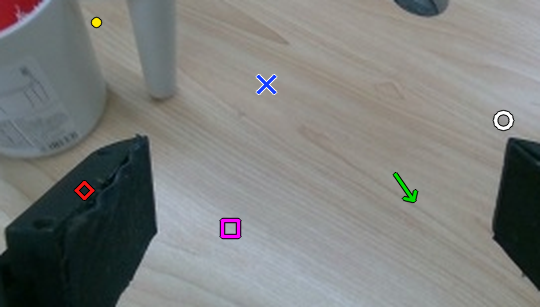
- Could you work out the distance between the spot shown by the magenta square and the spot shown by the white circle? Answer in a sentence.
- The spot shown by the white circle lies at a distance from the spot shown by the magenta square of about 0.195m.
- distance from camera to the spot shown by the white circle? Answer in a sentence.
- The spot shown by the white circle lies at roughly 0.283m from the camera.
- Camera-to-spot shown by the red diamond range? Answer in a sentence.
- The spot shown by the red diamond lies at roughly 0.074m from the camera.
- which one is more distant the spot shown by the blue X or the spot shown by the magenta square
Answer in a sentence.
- Seen from the camera, of the spot shown by the blue X and the spot shown by the magenta square the further one is the spot shown by the blue X.
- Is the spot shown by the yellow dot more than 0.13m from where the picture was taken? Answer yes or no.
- yes
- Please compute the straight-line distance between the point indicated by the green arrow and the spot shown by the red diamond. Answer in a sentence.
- The distance of the point indicated by the green arrow from the spot shown by the red diamond is about 0.210m.
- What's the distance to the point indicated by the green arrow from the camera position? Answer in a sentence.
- The distance between the lens and the point indicated by the green arrow is 0.249m.
